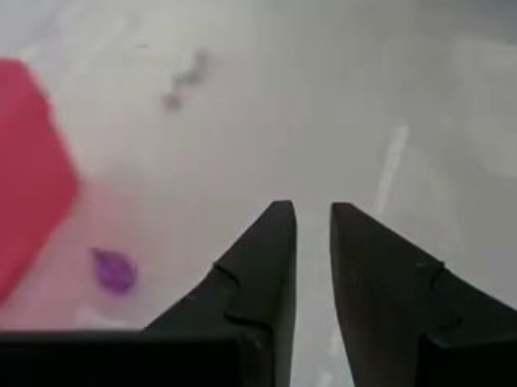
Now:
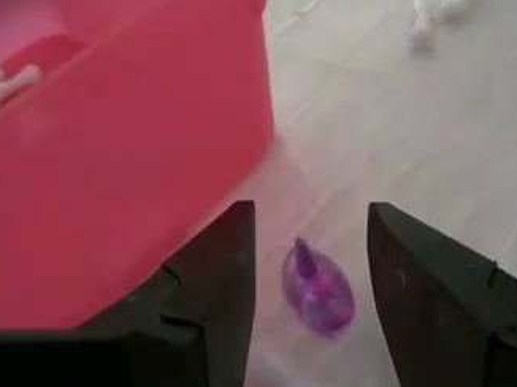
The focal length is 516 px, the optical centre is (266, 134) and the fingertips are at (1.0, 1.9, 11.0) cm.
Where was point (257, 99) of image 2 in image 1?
[61, 165]
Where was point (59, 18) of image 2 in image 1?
out of view
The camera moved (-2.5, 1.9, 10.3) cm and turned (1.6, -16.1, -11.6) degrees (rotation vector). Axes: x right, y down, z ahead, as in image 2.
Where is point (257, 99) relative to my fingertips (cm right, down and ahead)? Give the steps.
In image 1: (61, 165)
Lens distortion: small
Corrected for the turn = (61, 165) rotated by (-1.6, 16.1, 11.6) degrees = (211, 152)
Shift in y = 152 - 99 = 53 px
Pixels from centre = 152 - 134 = 18 px
Depth = (focal length * move down - pixels from centre * move ahead) / shift = (516 * 1.9 - 18 * 10.3) / 53 = (980.4 - 185.4) / 53 = 795 / 53 = 15.0 cm
Right of the camera = (x - centre x) * depth / focal length = (257 - 266) * 15.0 / 516 = -0.3 cm
Down from the camera = (y - centre y) * depth / focal length = (99 - 134) * 15.0 / 516 = -1.0 cm
Offset = (right, down, depth) - fingertips = (-0.3, -1.0, 15.0) - (1.0, 1.9, 11.0) = (-1.3, -2.9, 4.0) cm
Between the fingers? no
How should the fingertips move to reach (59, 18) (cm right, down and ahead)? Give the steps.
In image 1: out of view, so can't triangulate
Depth: about 25.1 cm
Right of the camera = (x - centre x) * depth / focal length = (59 - 266) * 25.1 / 516 = -10.1 cm
Down from the camera = (y - centre y) * depth / focal length = (18 - 134) * 25.1 / 516 = -5.6 cm
Offset = (right, down, depth) - fingertips = (-10.1, -5.6, 25.1) - (1.0, 1.9, 11.0) = (-11.1, -7.5, 14.1) cm
Between the fingers? no
